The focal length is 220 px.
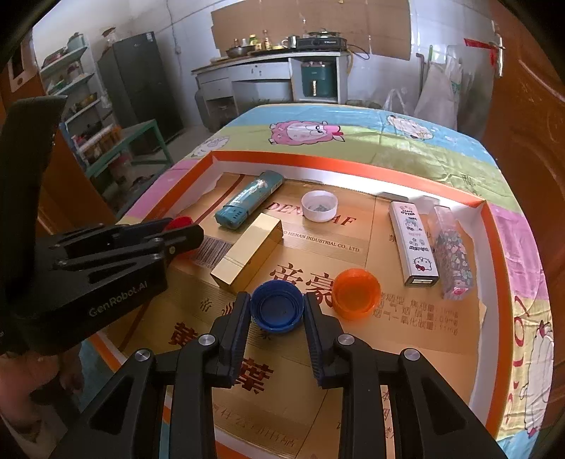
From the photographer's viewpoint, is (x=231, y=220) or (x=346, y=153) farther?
(x=346, y=153)

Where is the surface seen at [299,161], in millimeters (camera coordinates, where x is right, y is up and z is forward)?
(20, 78, 201)

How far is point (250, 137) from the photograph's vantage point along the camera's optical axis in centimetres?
32.0

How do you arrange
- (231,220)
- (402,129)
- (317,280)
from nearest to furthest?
(317,280) < (231,220) < (402,129)

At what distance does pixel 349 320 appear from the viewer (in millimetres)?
122

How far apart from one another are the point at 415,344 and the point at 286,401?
0.279ft

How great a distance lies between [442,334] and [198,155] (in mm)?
365

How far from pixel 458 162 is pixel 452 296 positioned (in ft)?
0.80

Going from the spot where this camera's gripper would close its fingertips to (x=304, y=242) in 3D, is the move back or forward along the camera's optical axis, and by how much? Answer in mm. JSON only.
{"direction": "forward", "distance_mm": 36}

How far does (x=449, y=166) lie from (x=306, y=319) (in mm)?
289

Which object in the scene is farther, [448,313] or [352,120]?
[352,120]

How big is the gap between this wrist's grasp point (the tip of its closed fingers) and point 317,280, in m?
0.03

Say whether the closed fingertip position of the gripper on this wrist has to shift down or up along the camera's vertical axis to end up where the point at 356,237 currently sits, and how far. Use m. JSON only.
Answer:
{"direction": "up", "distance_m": 0.040}

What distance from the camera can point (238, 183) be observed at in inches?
9.13

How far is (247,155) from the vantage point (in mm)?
220

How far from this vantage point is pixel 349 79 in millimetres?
1327

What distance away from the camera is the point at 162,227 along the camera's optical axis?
0.17 metres

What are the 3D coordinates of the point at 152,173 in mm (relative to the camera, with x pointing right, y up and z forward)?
(-1016, 547, 1476)

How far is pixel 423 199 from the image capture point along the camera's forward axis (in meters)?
0.17

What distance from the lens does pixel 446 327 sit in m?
0.11

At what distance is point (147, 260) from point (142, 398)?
65 millimetres

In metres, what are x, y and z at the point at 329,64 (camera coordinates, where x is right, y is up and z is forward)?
(0.346, 1.212, 1.088)

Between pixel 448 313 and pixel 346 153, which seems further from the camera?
pixel 346 153

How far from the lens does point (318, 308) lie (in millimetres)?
103

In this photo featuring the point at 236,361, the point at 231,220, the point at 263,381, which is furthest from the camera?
the point at 231,220

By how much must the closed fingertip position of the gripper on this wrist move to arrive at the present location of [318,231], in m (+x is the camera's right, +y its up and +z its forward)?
(0.030, 0.045, 0.042)

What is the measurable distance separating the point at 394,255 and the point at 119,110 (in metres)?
2.58
